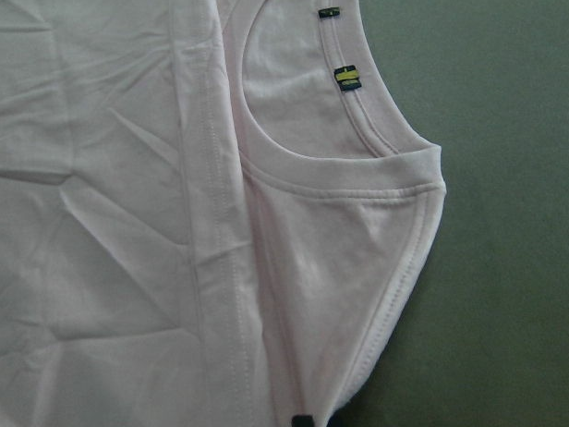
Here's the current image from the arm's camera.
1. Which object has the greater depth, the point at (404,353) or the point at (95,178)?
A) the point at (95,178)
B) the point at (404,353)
A
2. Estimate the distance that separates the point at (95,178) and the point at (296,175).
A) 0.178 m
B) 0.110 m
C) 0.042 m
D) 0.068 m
B
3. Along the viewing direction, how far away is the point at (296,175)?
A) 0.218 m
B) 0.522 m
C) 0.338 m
A
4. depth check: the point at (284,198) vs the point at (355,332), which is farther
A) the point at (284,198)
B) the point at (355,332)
A
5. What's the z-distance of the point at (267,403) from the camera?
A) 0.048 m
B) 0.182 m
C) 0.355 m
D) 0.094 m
B
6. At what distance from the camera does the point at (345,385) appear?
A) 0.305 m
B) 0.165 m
B
